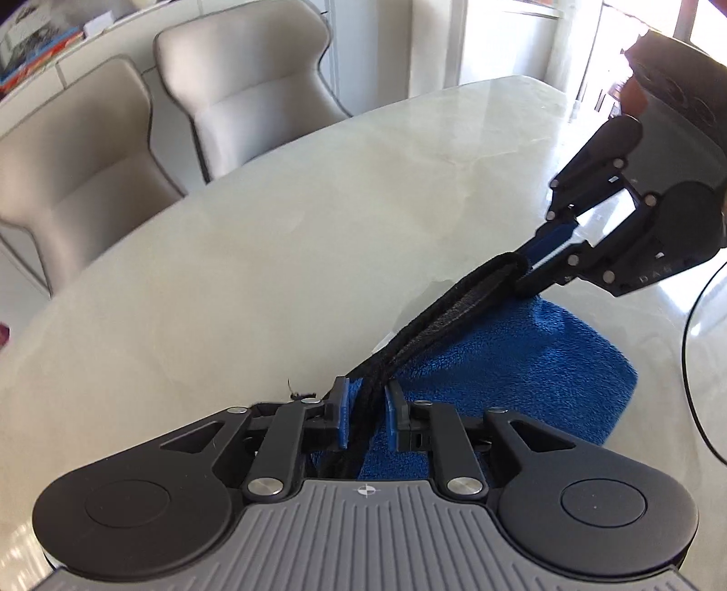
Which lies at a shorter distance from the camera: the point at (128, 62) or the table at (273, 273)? That would be the table at (273, 273).
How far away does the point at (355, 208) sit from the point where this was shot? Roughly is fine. 37cm from the camera.
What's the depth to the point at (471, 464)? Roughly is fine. The depth is 7cm.
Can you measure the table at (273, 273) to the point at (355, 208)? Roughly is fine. roughly 12cm
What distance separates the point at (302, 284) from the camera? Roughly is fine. I'd estimate 32cm.
